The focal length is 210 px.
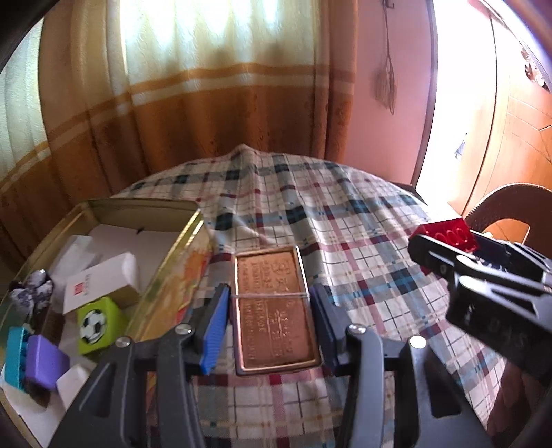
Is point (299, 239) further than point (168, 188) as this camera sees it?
No

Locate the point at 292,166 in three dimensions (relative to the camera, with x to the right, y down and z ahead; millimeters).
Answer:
(35, -105, 309)

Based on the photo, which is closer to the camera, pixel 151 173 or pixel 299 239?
pixel 299 239

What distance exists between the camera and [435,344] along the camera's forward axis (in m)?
0.108

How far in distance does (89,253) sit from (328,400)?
246 millimetres

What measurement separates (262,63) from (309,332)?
61.4cm

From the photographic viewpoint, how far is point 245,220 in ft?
0.753

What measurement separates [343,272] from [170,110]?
0.589 meters

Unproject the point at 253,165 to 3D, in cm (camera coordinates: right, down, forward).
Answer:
(-2.4, -10.4, 30.2)

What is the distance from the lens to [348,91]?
43.2cm

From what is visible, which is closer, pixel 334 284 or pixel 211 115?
pixel 334 284

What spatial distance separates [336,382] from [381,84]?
84.4 cm

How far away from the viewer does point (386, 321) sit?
0.134 m

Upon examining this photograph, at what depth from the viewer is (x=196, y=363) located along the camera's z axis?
63 millimetres

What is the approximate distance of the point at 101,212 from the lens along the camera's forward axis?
0.672 feet

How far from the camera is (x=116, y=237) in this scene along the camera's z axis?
201 mm

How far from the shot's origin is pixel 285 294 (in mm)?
108

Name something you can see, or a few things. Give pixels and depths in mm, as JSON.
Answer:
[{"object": "plaid tablecloth", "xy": [311, 207], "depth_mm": 241}, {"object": "flat copper-coloured rectangular metal tin", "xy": [274, 310], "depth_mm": 103}]
